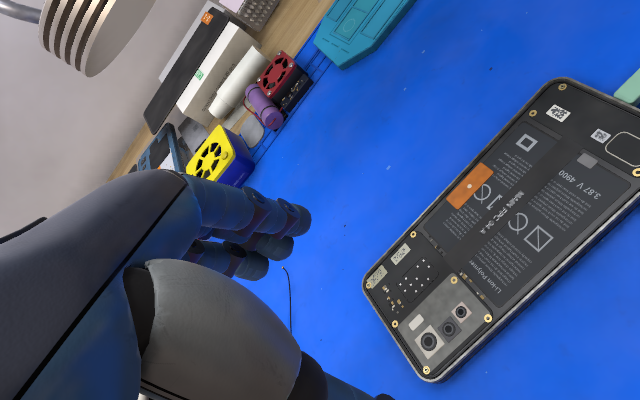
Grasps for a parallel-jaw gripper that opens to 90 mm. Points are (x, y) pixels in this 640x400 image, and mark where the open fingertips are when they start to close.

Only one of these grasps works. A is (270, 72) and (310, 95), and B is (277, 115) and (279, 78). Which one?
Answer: A

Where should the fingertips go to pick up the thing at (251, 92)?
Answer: [[256, 122], [309, 57]]

